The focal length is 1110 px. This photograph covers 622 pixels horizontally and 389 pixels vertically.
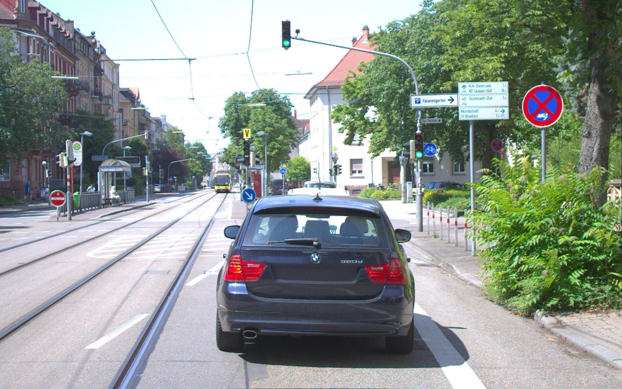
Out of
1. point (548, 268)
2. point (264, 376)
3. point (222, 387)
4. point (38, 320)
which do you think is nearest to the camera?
point (222, 387)

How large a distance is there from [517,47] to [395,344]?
32.0 m

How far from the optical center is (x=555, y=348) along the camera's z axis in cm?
1099

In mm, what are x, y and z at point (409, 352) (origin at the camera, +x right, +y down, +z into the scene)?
(864, 1379, 9522)

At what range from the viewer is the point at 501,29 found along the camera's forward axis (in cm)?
4101

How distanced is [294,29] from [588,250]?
862 inches

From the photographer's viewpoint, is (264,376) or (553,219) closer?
(264,376)

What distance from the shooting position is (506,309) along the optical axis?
559 inches

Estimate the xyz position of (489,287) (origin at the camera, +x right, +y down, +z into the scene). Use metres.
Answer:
(2.69, 1.43, 16.61)

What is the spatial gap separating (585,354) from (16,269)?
39.6ft

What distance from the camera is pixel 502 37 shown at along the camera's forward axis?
140ft

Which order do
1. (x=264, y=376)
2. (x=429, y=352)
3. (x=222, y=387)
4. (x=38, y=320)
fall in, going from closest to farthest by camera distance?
(x=222, y=387) < (x=264, y=376) < (x=429, y=352) < (x=38, y=320)

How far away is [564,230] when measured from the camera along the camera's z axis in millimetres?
13399

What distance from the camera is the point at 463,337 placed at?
11.5m

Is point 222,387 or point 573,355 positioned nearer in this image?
point 222,387

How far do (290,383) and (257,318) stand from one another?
0.64 m

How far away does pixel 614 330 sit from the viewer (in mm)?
12079

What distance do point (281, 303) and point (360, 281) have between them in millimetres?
662

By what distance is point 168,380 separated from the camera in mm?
8413

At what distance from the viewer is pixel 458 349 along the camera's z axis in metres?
10.6

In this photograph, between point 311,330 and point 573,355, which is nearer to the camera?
point 311,330

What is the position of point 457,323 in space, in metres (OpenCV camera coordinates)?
(1.70, 1.50, 12.68)

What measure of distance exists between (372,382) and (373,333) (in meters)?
0.42
